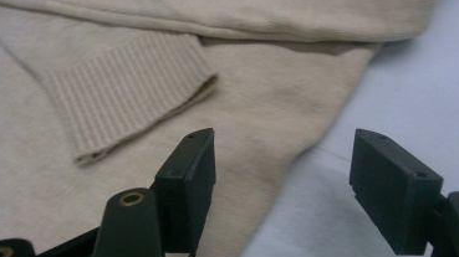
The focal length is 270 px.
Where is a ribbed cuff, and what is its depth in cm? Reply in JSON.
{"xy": [132, 85], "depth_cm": 14.8}
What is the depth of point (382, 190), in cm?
7.8
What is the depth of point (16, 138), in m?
0.137
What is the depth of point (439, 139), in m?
0.130
